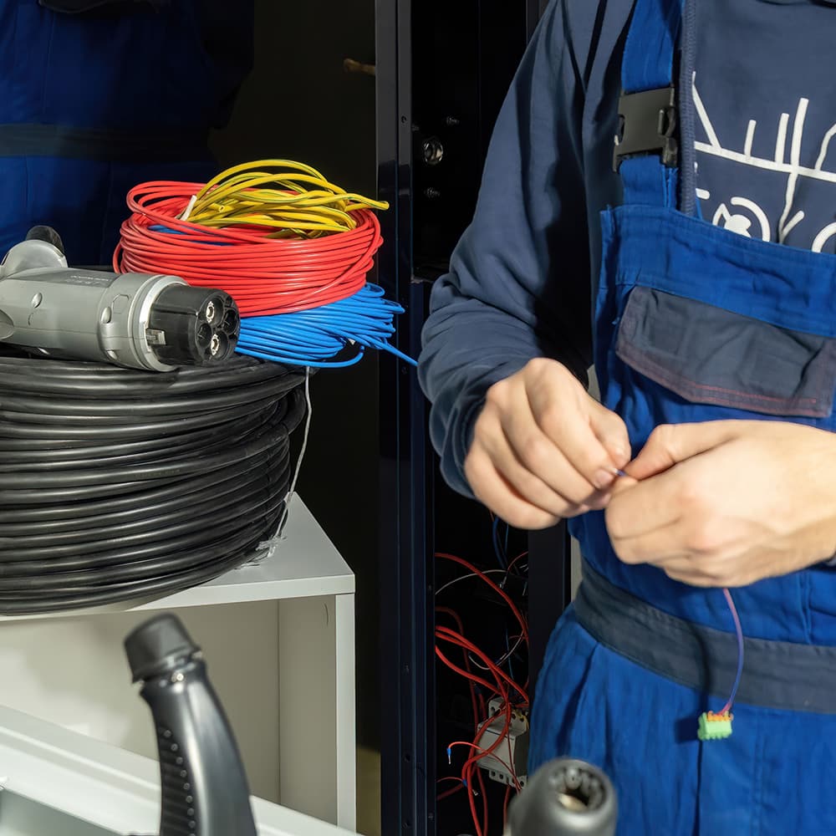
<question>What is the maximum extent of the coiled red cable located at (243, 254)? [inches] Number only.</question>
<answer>7.8</answer>
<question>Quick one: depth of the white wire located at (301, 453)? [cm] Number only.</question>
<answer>131.5</answer>
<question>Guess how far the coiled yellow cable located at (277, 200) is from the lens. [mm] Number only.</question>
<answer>1210</answer>
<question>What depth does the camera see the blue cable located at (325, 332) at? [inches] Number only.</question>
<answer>48.1</answer>
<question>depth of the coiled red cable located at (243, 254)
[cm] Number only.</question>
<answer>118.9</answer>
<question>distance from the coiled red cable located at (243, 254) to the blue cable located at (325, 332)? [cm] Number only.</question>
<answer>9.3</answer>
